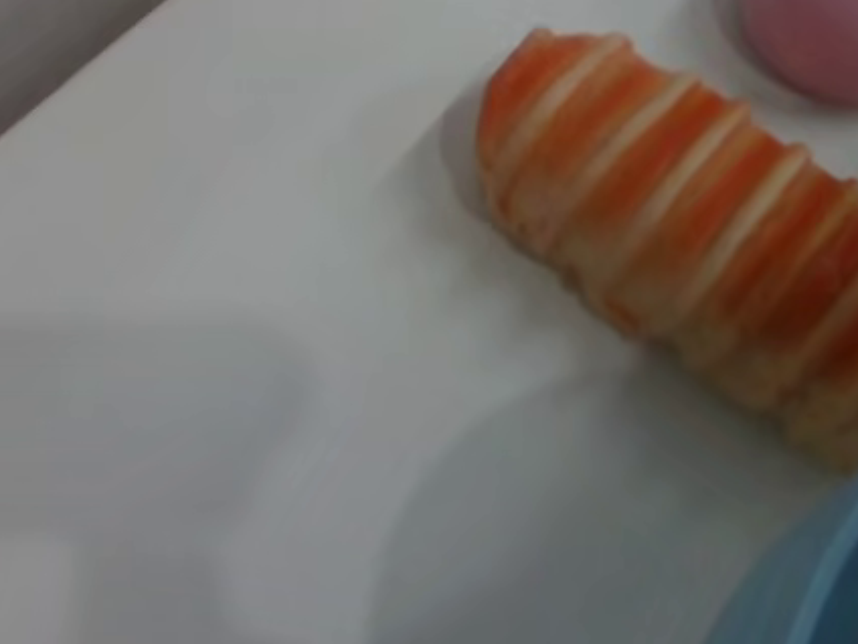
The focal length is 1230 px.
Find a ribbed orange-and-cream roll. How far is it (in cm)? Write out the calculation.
Pixel: (737, 278)
Edge pixels: (669, 350), (802, 151)
Apparent size = √((802 − 669)² + (350 − 151)²) = 239 px
Actual size ≈ 5.8 cm
Distance from the camera = focal length × actual size ÷ apparent size = 1230 × 5.8 ÷ 239 = 29.8 cm
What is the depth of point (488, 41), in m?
0.355
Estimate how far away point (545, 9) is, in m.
0.361
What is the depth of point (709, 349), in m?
0.297
